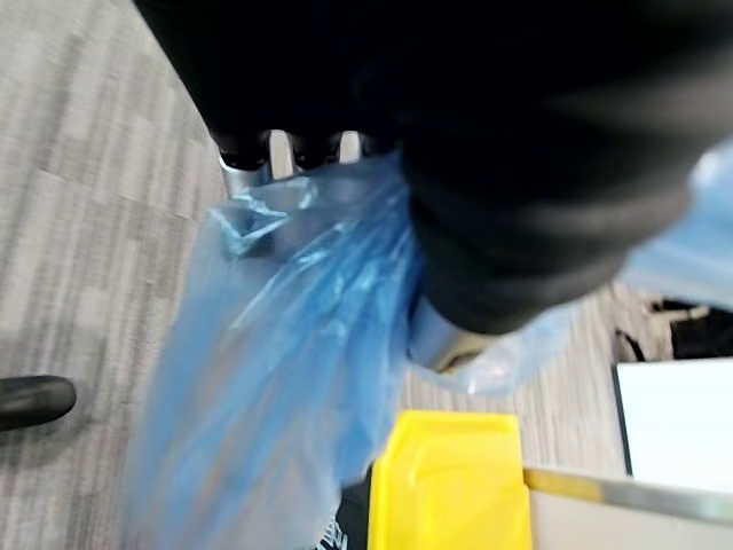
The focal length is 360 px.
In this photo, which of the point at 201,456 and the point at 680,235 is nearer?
the point at 680,235

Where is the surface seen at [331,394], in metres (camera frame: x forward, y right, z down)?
(0.097, -0.011, 0.027)

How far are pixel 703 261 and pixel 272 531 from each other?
130mm

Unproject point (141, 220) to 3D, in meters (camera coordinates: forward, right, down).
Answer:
(0.583, -0.376, -0.122)

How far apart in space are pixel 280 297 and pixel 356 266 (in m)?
0.023

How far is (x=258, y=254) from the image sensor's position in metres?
0.106

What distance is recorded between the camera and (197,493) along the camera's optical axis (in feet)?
0.329

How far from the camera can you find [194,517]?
10.1cm

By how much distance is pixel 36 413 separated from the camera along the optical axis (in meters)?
0.436

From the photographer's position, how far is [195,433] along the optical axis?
0.101 metres

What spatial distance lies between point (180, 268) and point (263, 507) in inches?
23.60

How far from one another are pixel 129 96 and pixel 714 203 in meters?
0.781

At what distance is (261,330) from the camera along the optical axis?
0.098m

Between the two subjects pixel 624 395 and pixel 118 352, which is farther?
pixel 624 395

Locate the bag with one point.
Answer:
(286,367)

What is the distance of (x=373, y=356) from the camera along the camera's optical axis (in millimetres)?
96

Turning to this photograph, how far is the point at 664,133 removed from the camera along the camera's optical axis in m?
0.042

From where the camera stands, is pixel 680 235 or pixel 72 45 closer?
pixel 680 235
